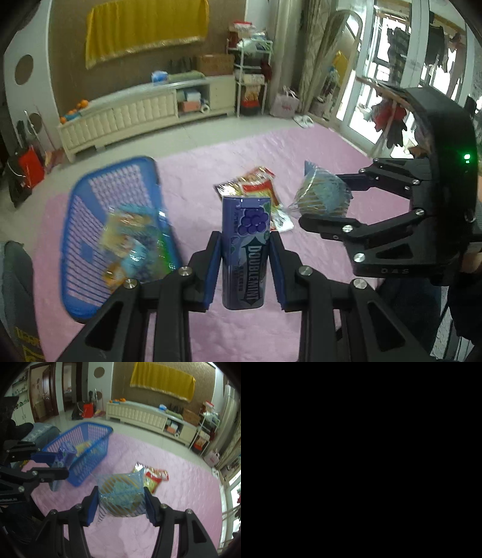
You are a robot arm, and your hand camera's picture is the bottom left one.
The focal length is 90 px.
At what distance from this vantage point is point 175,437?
131.5cm

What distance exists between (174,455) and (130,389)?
164.1 cm

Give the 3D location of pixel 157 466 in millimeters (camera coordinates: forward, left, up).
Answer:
(382, -160, -7)

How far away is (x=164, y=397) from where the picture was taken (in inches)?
46.15

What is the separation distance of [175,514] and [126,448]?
1.311 ft

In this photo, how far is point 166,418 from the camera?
1.195m

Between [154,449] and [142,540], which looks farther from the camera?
[154,449]

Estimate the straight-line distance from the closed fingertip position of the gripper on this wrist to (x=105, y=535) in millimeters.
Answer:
177

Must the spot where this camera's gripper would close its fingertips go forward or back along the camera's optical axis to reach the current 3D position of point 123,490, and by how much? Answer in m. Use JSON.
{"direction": "back", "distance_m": 0.033}

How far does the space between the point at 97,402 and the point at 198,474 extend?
2161 mm

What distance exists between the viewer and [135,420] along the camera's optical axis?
4.699 feet

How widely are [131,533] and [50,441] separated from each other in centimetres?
85.9

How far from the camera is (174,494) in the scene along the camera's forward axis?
0.967ft

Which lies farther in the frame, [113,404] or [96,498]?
[113,404]

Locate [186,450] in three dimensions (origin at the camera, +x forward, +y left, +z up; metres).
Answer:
(1.227, -1.083, 0.228)

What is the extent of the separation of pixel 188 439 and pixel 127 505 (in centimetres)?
168.6

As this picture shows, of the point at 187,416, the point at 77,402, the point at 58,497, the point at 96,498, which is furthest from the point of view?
the point at 77,402

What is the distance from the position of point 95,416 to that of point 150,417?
1133 millimetres

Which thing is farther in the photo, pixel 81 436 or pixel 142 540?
pixel 81 436

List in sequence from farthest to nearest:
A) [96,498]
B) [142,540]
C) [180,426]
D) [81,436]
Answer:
[180,426], [81,436], [142,540], [96,498]

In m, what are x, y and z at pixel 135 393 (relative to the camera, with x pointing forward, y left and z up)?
(1.344, -0.279, 1.353)

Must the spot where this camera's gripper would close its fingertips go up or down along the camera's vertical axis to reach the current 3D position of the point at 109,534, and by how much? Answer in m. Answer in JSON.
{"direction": "down", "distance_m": 0.155}

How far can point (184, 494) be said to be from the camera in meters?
0.293

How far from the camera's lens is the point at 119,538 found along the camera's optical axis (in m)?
0.193

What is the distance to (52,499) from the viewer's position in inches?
9.35

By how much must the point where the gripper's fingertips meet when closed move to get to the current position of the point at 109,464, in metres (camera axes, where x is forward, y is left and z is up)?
(0.237, 0.047, 0.037)

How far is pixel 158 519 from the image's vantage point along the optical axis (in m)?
0.062
